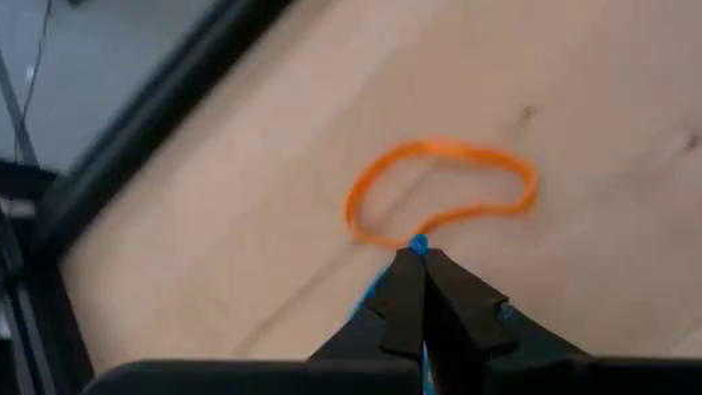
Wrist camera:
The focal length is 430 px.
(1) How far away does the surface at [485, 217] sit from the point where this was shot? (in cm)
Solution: 15.0 cm
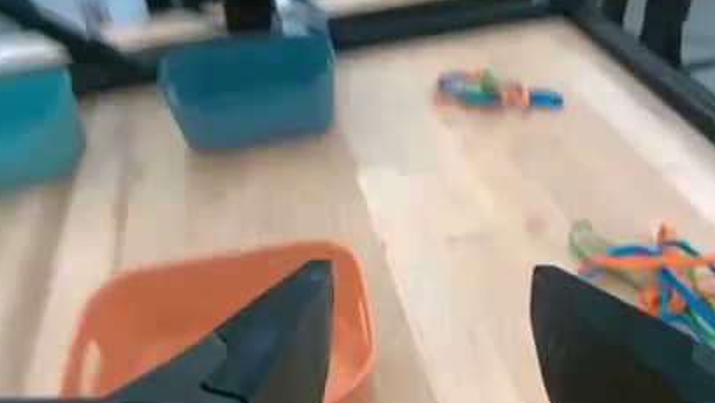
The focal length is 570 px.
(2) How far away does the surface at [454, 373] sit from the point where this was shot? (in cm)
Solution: 33.1 cm
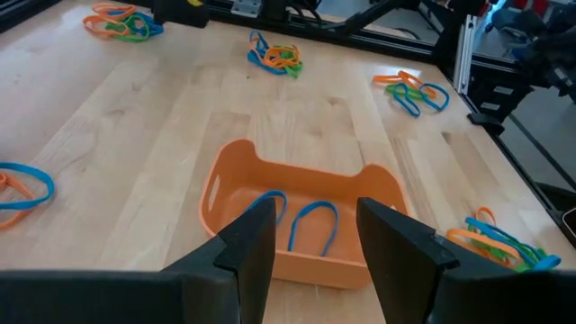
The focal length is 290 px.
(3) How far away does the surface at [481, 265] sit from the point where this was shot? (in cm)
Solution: 6.1 cm
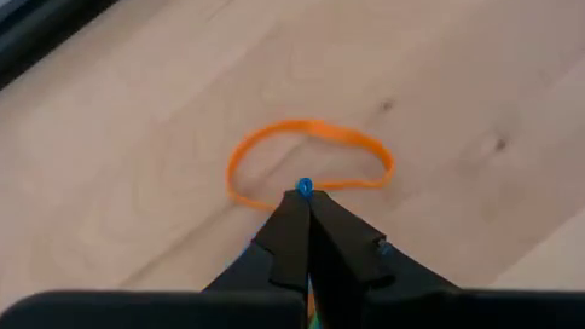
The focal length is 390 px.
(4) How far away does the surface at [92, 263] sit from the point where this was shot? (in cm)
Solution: 17.2 cm
